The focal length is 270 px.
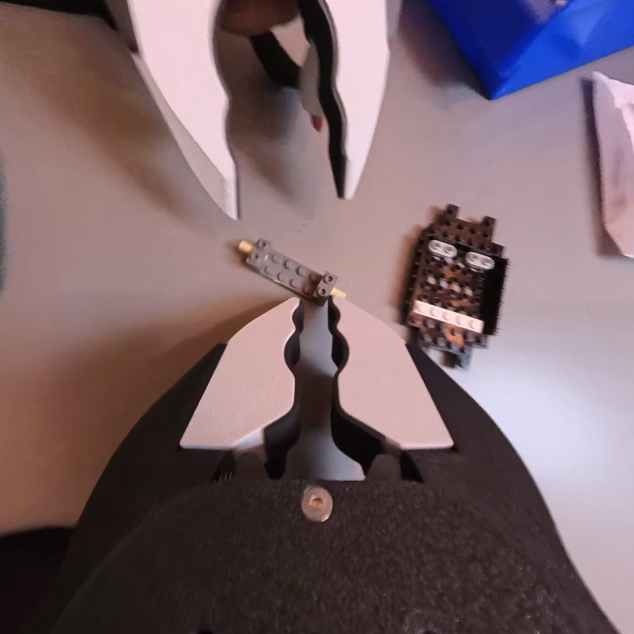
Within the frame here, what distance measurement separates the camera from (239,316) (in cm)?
15.0

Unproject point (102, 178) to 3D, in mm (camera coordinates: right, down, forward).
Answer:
(-125, -81, 155)

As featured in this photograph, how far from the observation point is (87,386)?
0.454ft

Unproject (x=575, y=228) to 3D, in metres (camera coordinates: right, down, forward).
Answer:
(0.171, -0.059, 0.176)

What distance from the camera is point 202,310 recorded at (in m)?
0.149

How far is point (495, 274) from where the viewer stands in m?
0.161

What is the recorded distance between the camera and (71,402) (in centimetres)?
13.7

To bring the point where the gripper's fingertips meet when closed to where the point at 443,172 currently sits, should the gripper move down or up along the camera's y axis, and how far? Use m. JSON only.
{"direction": "up", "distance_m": 0.087}

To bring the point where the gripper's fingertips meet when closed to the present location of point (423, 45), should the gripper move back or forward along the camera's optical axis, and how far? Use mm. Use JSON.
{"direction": "forward", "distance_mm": 45}

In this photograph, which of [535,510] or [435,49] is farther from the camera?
[435,49]

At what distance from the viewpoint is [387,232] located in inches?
6.50

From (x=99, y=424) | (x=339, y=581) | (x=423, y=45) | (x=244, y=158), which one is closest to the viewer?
(x=339, y=581)

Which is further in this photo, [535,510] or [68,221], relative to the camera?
[68,221]

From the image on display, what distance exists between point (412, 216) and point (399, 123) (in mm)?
66

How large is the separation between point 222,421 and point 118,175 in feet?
0.552

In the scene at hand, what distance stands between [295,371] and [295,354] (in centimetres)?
4.7

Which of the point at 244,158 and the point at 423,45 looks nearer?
the point at 244,158

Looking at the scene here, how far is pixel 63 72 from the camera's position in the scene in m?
0.163

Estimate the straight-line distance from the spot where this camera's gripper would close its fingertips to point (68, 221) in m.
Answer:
0.147

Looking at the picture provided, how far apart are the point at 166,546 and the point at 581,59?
33.1 centimetres

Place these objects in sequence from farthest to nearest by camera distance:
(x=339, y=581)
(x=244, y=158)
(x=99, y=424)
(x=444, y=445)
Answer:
(x=244, y=158)
(x=99, y=424)
(x=444, y=445)
(x=339, y=581)

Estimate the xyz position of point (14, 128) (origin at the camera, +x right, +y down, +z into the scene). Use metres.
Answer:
(-0.176, -0.110, 0.155)

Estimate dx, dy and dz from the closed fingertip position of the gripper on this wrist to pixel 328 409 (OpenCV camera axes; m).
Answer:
(0.006, 0.059, 0.002)

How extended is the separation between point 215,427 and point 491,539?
6.0 centimetres

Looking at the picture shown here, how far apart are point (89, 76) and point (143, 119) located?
0.044 m

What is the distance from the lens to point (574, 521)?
147 mm

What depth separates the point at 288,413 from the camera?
7.1cm
